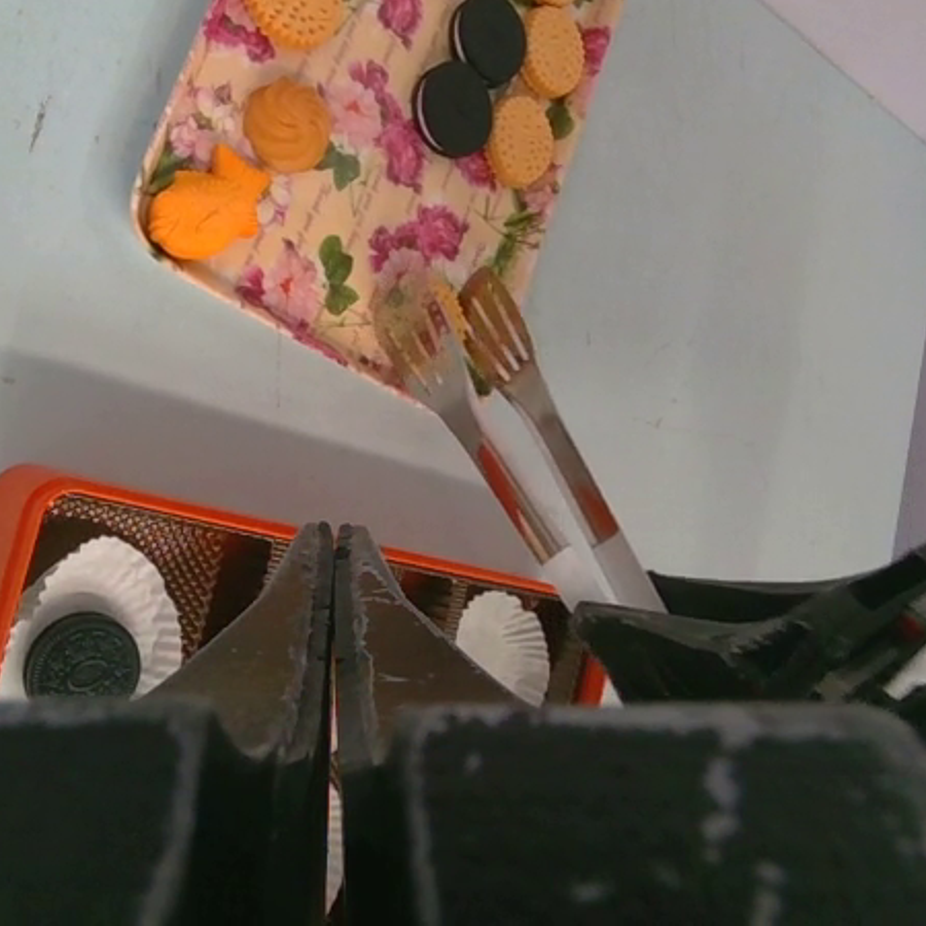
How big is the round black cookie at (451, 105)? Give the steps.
Physical size ≈ 4.4 cm
Edge pixels: (442, 65), (464, 155)
Apparent size = sqrt((464 - 442)^2 + (155 - 65)^2) = 93 px
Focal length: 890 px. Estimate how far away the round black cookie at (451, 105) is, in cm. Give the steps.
Distance from the camera = focal length * physical size / apparent size = 890 * 4.4 / 93 = 42.1 cm
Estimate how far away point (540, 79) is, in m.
0.475
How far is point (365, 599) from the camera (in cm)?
10.6
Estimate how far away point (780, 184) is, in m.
0.638
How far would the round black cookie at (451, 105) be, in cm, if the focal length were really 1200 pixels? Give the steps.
Distance from the camera = focal length * physical size / apparent size = 1200 * 4.4 / 93 = 56.8 cm
